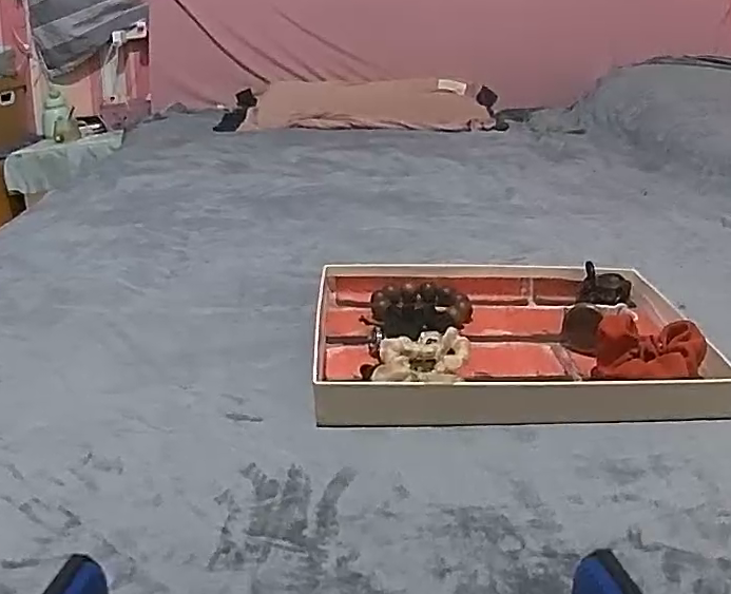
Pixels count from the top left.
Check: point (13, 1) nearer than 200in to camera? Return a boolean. true
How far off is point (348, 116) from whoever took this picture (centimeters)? 171.8
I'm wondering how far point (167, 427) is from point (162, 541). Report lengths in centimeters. 11.7
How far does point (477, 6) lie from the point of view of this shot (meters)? 1.916
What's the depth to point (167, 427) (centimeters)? 43.6
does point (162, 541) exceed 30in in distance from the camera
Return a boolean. false
